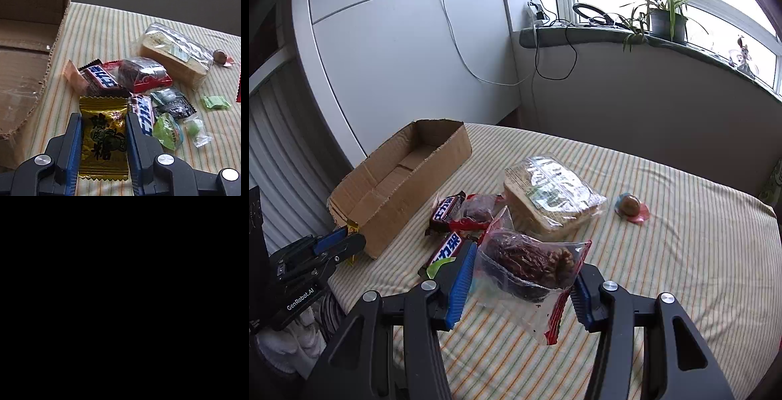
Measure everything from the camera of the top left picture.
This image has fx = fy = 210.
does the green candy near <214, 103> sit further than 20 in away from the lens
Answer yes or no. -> No
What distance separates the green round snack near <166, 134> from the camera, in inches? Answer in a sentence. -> The green round snack near <166, 134> sits 7.7 in from the camera.
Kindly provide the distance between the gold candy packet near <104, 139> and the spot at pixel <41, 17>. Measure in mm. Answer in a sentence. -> The actual distance between the gold candy packet near <104, 139> and the spot at pixel <41, 17> is close to 276 mm.
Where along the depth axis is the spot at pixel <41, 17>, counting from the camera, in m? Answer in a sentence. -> Relative to the camera, the spot at pixel <41, 17> sits at a depth of 0.308 m.
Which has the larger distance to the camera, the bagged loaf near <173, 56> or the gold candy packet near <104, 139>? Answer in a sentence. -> In terms of distance to the camera, between the bagged loaf near <173, 56> and the gold candy packet near <104, 139> the larger belongs to the bagged loaf.
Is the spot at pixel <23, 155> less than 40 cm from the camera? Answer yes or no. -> Yes
